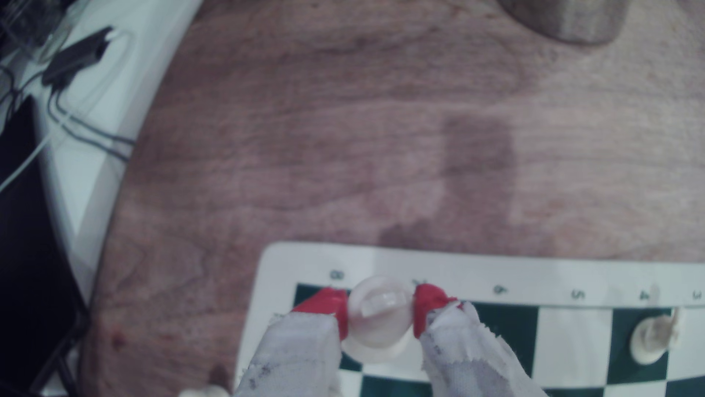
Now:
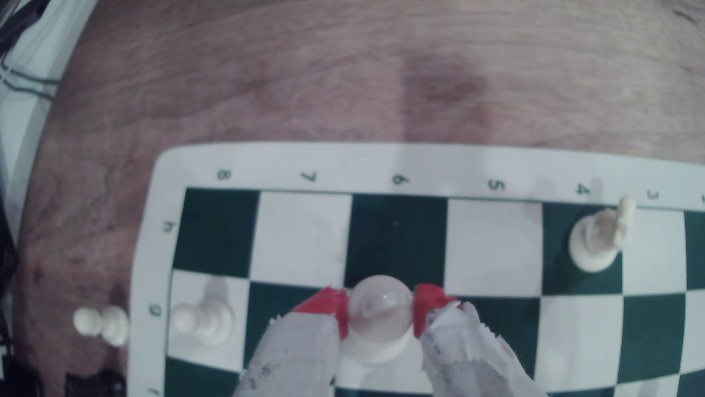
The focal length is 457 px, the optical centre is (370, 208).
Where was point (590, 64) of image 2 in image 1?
[656, 177]
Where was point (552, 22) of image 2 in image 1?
[627, 136]
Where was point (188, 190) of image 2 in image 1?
[299, 285]
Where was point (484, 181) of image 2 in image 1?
[569, 291]
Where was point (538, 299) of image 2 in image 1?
[603, 388]
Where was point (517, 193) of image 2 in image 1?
[594, 301]
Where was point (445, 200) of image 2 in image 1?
[537, 308]
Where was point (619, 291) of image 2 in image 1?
[664, 378]
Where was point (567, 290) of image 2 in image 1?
[625, 379]
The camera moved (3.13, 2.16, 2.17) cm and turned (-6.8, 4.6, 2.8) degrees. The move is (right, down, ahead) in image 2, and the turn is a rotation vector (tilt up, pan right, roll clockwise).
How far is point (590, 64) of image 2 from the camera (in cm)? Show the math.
In image 1: (656, 177)
Lens distortion: too large to triangulate
Depth by eye ≈ 18.3 cm
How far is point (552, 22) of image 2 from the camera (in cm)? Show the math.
In image 1: (627, 136)
Lens distortion: too large to triangulate
Depth by eye ≈ 19.2 cm
